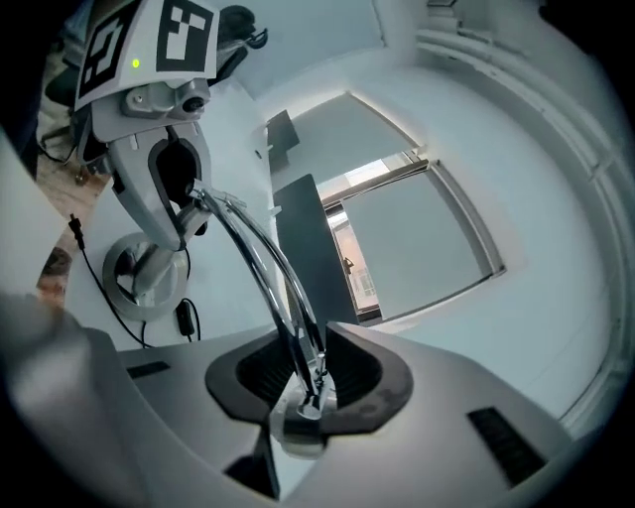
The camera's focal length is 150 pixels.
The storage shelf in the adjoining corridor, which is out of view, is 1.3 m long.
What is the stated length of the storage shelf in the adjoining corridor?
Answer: The storage shelf is stated to be 1.3 m long.
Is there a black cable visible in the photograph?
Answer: Yes, there is.
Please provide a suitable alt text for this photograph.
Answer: A robotic gripper and a second device bearing black-and-white markers hold a shiny metal object between them in a white room.
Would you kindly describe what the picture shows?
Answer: The wide-angle picture shows a gripper with dark-lined jaws at a shiny metal object, whose other end is at a grey device with black-and-white square markers, with a white surface, black cables and pale walls around them.
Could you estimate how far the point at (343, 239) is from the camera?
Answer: 46.9 inches.
